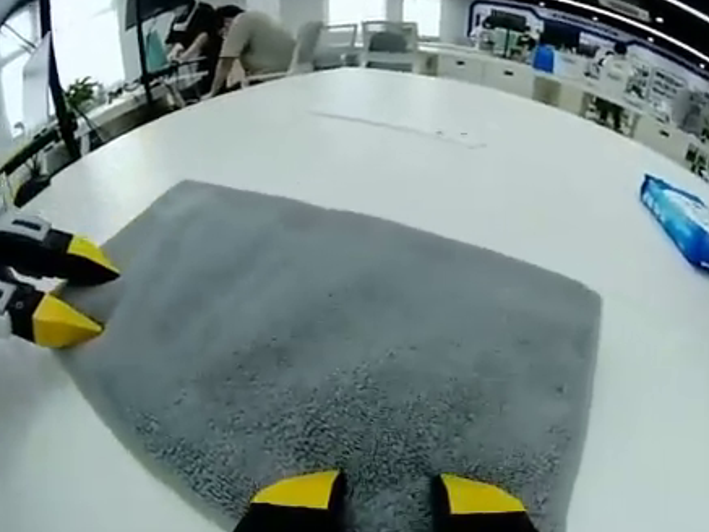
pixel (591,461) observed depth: 10.7 centimeters
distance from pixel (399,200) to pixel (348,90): 56.1 centimeters
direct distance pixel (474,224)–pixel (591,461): 18.8 centimeters
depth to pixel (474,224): 25.3 centimeters
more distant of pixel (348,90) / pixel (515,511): pixel (348,90)
